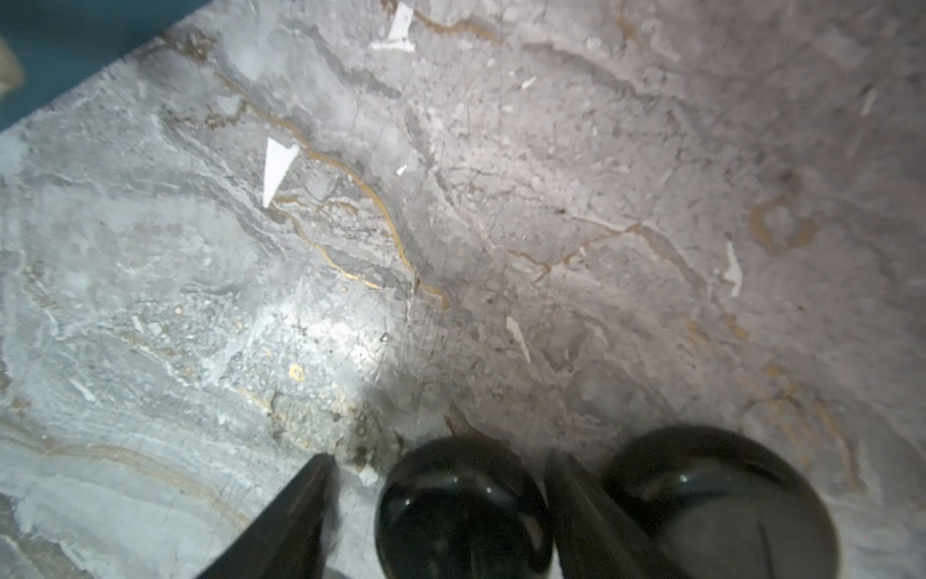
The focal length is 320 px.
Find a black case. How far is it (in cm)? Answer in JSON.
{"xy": [462, 505], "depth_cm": 8.1}
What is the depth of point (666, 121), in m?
0.078
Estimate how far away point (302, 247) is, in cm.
9.8
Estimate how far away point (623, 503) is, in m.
0.079
